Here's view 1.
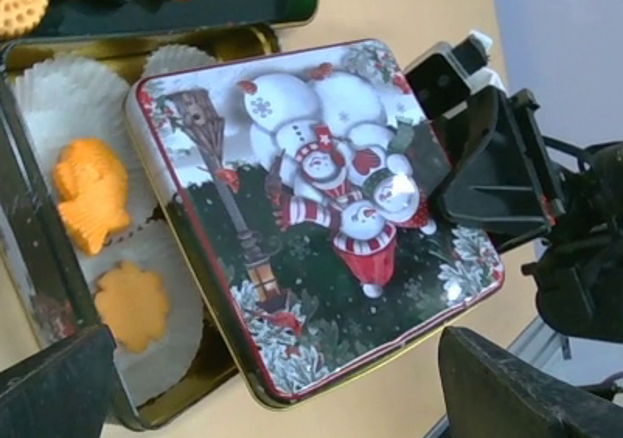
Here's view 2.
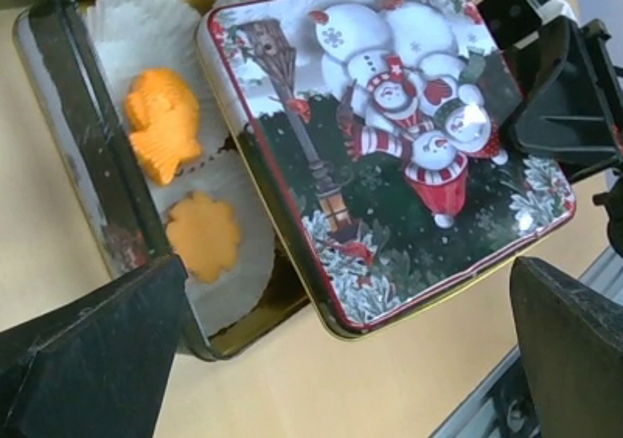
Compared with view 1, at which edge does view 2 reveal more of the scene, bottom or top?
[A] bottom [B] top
A
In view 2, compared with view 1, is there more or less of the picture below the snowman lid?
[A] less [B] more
B
